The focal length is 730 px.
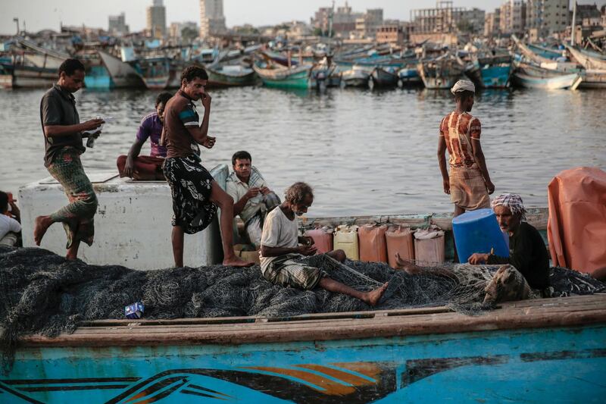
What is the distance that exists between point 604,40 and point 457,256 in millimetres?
42191

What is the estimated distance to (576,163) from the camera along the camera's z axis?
16.2 metres

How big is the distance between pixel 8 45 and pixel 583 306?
206 feet

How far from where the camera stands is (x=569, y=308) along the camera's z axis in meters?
3.77

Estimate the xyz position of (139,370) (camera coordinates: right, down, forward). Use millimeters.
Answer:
(-889, 916, 3998)

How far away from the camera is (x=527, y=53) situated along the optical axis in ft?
165

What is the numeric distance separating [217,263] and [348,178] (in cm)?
935

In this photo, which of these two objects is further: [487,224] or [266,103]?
[266,103]

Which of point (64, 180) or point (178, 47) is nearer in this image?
point (64, 180)

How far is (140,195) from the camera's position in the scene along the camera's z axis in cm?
545

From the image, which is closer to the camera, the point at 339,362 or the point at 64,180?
the point at 339,362

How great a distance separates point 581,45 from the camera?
145 feet

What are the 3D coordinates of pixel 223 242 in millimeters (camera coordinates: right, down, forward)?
(-560, 287, 5148)

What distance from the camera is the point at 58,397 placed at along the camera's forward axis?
161 inches

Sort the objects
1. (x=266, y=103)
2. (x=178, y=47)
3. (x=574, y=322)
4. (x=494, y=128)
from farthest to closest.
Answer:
(x=178, y=47) > (x=266, y=103) > (x=494, y=128) > (x=574, y=322)

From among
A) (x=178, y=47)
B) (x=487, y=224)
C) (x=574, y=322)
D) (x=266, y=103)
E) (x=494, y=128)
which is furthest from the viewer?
(x=178, y=47)

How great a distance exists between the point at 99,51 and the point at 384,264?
4150cm

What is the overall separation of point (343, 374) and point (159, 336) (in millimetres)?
997

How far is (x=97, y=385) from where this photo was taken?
4047mm

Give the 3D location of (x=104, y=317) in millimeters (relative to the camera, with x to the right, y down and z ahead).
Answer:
(-1139, 666, 4223)

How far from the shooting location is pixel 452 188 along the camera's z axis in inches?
240

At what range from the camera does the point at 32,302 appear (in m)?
4.16

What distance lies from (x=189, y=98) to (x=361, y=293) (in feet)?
6.17
